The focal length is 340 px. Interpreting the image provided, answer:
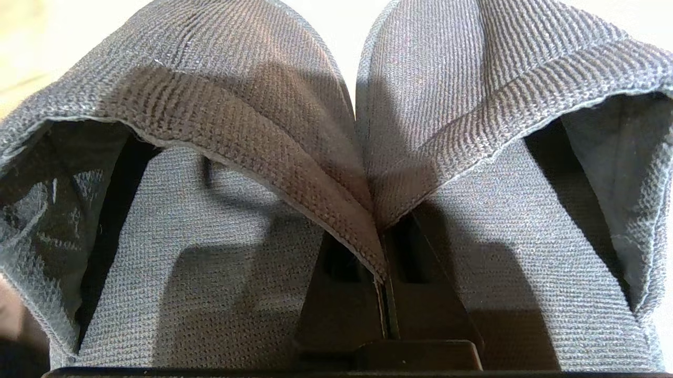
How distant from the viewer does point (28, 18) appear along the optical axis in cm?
48.9

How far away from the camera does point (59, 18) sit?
0.485 m

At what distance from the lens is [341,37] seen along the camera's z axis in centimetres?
44.9

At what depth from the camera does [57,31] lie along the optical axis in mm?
489

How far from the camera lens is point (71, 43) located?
492 millimetres

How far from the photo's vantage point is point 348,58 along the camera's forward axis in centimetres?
45.3

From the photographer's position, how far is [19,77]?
51.2 cm
